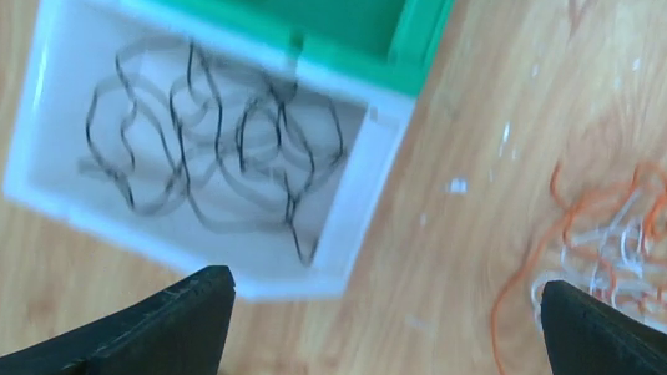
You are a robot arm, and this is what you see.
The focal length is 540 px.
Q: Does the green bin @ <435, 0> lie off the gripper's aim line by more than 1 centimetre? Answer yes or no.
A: yes
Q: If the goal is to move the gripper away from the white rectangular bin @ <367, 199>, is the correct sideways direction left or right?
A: right
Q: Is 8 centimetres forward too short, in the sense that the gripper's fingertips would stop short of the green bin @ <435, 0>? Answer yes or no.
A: yes
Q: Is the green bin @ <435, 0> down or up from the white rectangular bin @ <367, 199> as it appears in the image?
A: up
